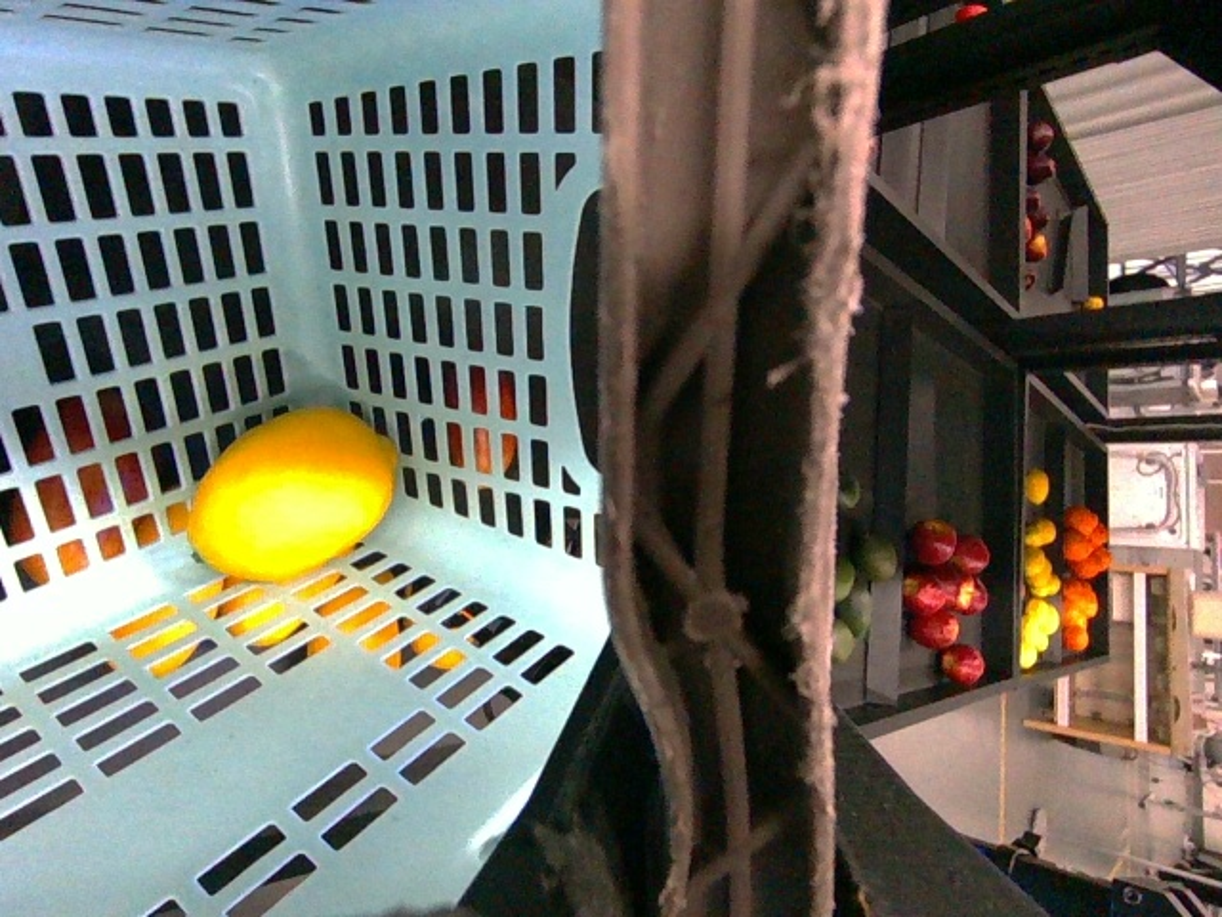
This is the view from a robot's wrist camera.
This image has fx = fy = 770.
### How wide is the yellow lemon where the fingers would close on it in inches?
3.2

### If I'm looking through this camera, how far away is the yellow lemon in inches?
11.5

